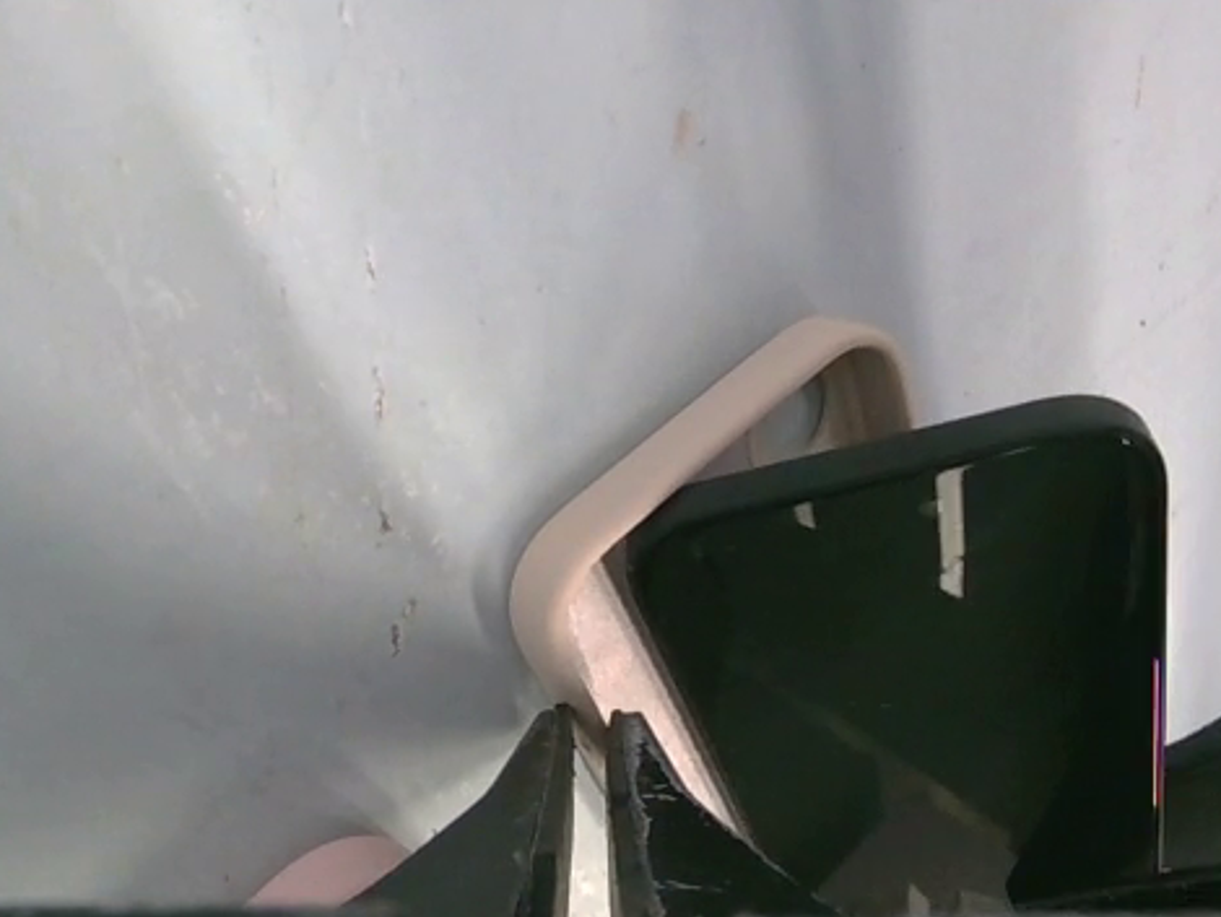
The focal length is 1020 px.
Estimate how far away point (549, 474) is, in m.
0.139
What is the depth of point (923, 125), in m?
0.161
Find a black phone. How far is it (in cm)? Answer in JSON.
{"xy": [910, 629], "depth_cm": 16.0}
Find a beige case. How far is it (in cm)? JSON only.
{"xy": [580, 637], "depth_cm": 14.7}
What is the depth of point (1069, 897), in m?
0.189
